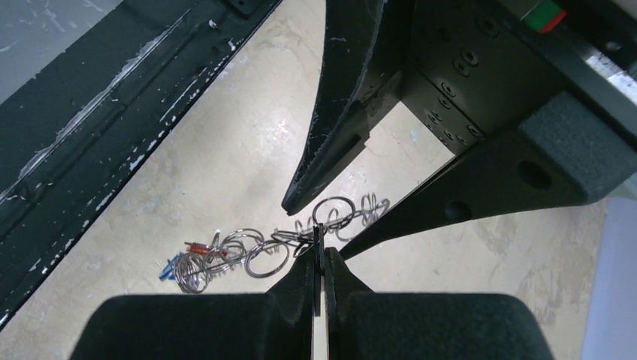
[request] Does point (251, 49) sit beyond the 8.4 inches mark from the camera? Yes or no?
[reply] Yes
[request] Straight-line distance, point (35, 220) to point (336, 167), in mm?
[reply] 279 millimetres
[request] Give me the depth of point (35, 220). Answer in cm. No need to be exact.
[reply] 27 centimetres
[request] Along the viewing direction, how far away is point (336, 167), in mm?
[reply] 158 millimetres
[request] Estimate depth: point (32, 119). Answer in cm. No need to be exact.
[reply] 28 centimetres
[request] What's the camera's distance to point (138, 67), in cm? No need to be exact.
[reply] 33 centimetres
